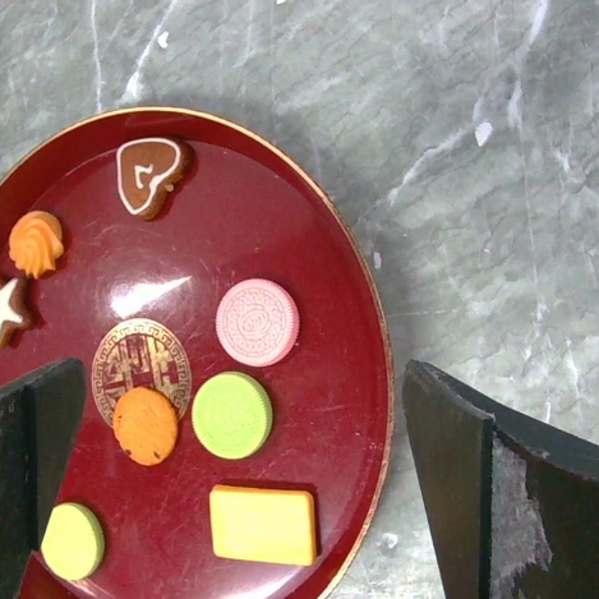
1. does the orange swirl seen at <37, 230> fall within 0.1 m of gripper tips
A. No B. Yes
A
2. How distant is the yellow rectangle seen at <259, 517> from the gripper fingertips?
A. 0.08 m B. 0.16 m
B
3. Fingertips to the gold patterned disc seen at <139, 360>, what's the distance?
A. 0.13 m B. 0.09 m C. 0.27 m D. 0.19 m
D
